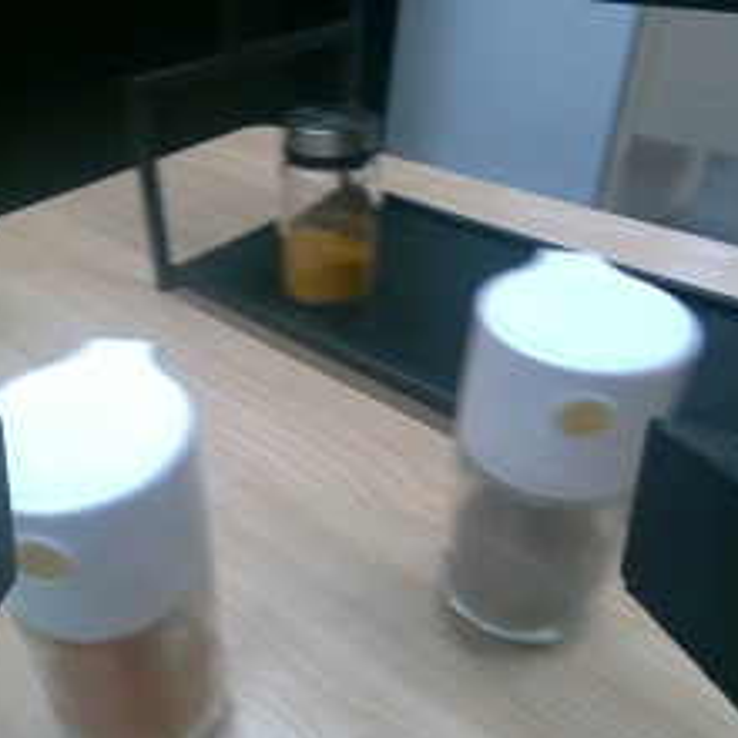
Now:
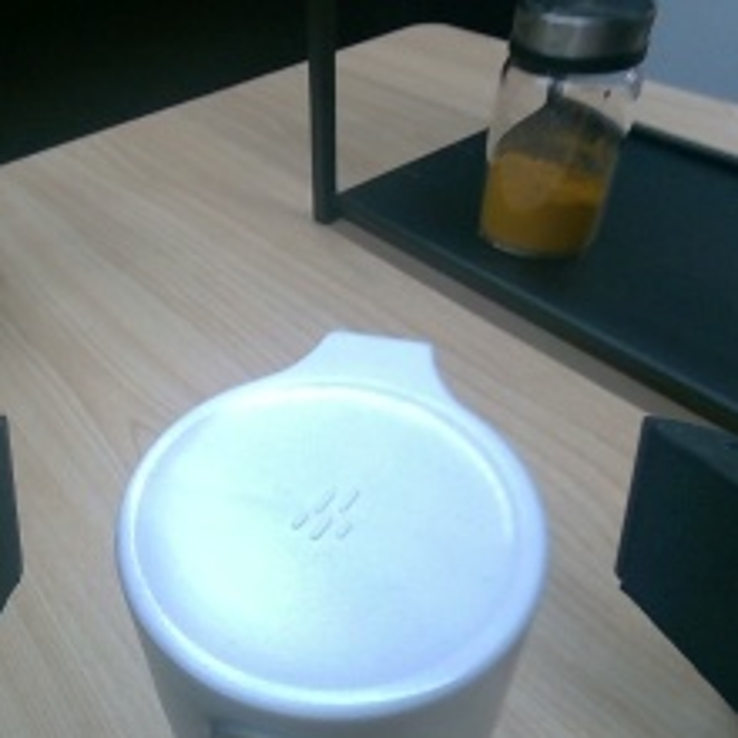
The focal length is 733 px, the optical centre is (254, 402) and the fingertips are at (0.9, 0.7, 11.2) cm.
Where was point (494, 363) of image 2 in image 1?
[292, 387]
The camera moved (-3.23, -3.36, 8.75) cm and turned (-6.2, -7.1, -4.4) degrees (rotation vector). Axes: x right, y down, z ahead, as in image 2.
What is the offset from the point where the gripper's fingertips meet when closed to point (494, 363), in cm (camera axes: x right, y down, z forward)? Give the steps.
Match in image 1: (292, 387)
Lens distortion: small
With the camera's turn undone = (292, 387) rotated by (6.2, 7.1, 4.4) degrees = (389, 313)
Disparity in x = 389 - 494 = -105 px
Pixels from centre = 389 - 254 = 135 px
Depth = (focal length × move right - pixels from centre × move ahead) / disparity = (733 × (-3.23) - 135 × 8.75) / (-105) = (-2367.59 - 1181.25) / (-105) = -3548.84 / (-105) = 33.8 cm
Right of the camera = (x - centre x) × depth / focal length = (494 - 254) × 33.8 / 733 = 11.1 cm
Down from the camera = (y - centre y) × depth / focal length = (363 - 402) × 33.8 / 733 = -1.8 cm
From the fingertips = (right, down, depth) - fingertips = (11.1, -1.8, 33.8) - (0.9, 0.7, 11.2) = (10.2, -2.5, 22.6) cm
Between the fingers? no
